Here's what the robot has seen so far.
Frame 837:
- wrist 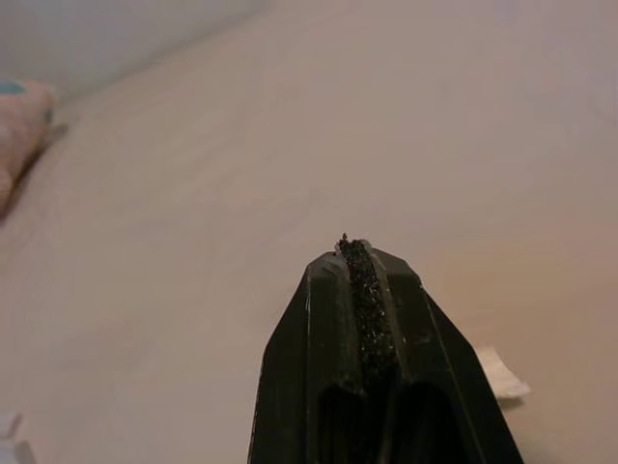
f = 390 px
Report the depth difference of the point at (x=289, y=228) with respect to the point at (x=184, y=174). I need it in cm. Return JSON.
{"result_cm": -12.9}
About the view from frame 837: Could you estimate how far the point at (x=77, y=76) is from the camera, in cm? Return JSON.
{"result_cm": 94.8}
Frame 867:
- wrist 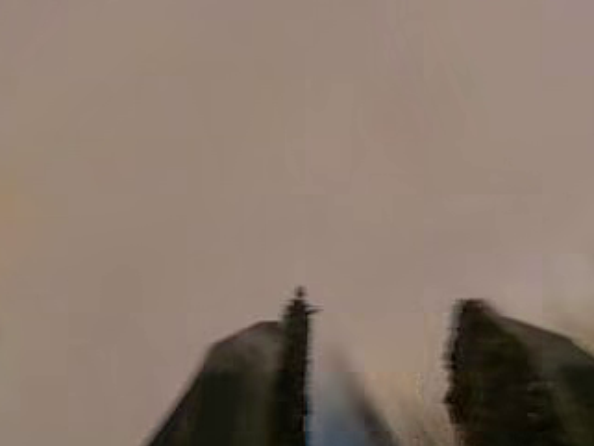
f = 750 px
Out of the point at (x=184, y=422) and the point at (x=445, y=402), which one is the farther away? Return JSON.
{"result": "point at (x=445, y=402)"}
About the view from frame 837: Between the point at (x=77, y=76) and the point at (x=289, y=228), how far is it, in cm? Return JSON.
{"result_cm": 95.1}
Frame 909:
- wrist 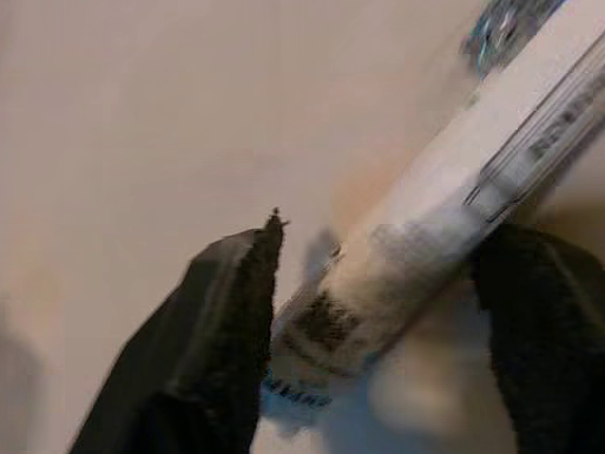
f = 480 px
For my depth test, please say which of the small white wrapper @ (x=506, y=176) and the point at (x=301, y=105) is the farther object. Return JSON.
{"result": "point at (x=301, y=105)"}
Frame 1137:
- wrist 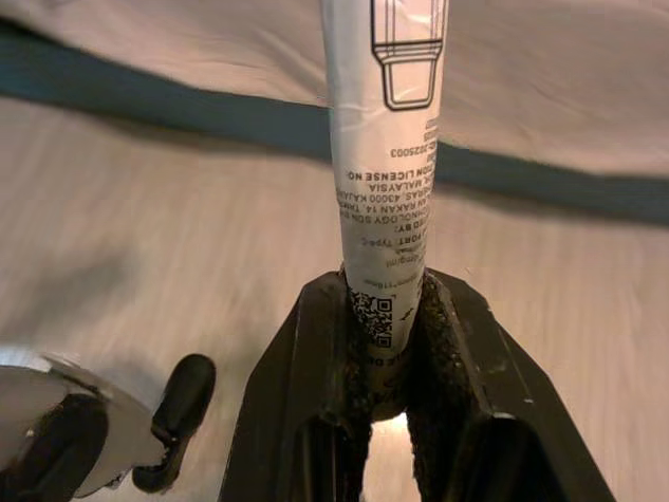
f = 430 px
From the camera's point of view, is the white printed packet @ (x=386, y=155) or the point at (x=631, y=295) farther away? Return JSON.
{"result": "point at (x=631, y=295)"}
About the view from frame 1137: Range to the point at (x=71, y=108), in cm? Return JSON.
{"result_cm": 84.9}
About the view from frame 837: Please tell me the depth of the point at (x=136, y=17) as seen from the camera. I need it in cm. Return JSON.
{"result_cm": 85.8}
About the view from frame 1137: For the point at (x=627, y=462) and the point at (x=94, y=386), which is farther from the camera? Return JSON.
{"result": "point at (x=627, y=462)"}
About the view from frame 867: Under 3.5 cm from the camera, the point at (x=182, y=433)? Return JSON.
{"result": false}
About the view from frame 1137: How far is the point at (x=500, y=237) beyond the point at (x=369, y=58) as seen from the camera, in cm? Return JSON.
{"result_cm": 69.6}
